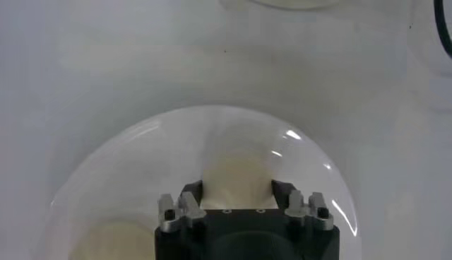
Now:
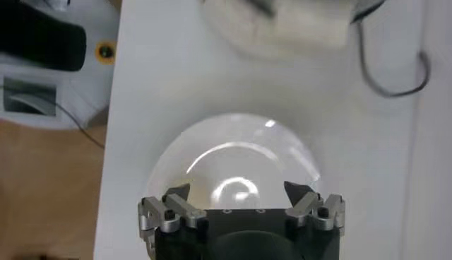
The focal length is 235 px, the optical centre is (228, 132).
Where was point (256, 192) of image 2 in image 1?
hidden
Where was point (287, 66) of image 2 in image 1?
[303, 27]
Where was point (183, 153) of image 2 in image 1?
[115, 176]
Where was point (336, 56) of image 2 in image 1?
[381, 15]
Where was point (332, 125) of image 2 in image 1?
[371, 126]
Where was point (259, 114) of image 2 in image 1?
[255, 107]
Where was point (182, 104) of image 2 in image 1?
[118, 87]
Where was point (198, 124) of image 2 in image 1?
[144, 123]
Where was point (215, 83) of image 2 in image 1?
[180, 49]
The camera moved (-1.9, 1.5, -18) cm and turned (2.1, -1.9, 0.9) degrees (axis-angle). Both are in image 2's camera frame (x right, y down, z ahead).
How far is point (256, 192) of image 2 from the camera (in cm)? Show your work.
Match in image 1: hidden, so can't triangulate
Depth ≈ 42.8 cm
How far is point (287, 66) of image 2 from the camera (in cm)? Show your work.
Match in image 1: (303, 27)
Lens distortion: small
Without the rotation = (303, 27) rotated by (-2.1, 1.9, -0.9) degrees = (309, 35)
Parallax in y = 35 − 66 = -31 px
Pixels from centre = 35 − 132 = -97 px
Depth = (focal length × move down − pixels from centre × move ahead) / parallax = (235 × 1.5 − (-97) × (-18)) / (-31) = (352.5 − 1746) / (-31) = -1393.5 / (-31) = 45.0 cm
